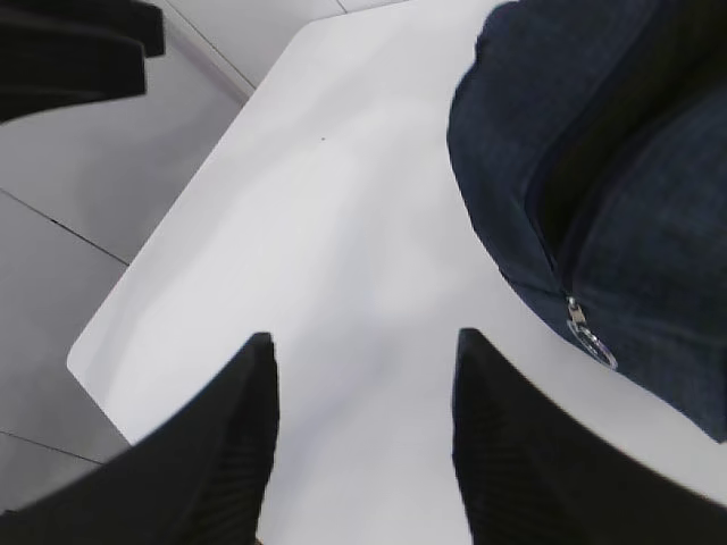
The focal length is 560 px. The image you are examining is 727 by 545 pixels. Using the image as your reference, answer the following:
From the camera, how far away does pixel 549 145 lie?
8.16 inches

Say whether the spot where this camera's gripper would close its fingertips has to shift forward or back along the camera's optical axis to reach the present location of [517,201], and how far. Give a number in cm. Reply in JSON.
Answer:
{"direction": "forward", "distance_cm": 9.7}

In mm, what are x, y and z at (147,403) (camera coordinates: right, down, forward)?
(-229, 158, 585)

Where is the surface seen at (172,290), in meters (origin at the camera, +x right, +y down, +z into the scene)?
(-0.240, 0.047, 0.691)

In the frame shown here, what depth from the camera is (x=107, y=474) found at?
0.072 meters

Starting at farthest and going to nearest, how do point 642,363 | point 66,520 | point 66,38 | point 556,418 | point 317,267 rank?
1. point 317,267
2. point 642,363
3. point 66,38
4. point 556,418
5. point 66,520

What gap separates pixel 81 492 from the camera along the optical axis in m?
0.067

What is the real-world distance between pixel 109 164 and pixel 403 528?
0.998 metres

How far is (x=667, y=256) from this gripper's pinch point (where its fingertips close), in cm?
12.8

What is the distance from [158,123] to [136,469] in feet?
3.913

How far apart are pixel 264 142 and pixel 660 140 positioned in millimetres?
638

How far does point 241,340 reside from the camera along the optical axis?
1.807 ft

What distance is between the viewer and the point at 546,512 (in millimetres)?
64

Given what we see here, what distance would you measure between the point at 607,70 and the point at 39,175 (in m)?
1.093

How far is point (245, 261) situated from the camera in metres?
0.625

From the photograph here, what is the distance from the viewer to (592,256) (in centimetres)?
21.5

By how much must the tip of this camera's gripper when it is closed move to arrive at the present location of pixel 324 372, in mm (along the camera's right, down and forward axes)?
(-33, 74, 338)

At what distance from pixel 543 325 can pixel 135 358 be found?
0.483 meters

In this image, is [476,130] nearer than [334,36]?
Yes

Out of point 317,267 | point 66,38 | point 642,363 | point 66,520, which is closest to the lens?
point 66,520

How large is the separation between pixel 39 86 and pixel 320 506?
0.314m

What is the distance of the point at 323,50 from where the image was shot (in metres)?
0.827

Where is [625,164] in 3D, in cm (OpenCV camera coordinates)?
(9.2, -3.1, 20.0)

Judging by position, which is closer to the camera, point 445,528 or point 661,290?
point 661,290

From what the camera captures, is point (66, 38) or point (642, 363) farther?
point (642, 363)

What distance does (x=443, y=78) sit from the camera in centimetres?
59.6

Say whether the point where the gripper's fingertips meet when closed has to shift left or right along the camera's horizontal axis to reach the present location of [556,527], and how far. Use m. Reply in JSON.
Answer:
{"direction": "right", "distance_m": 0.022}
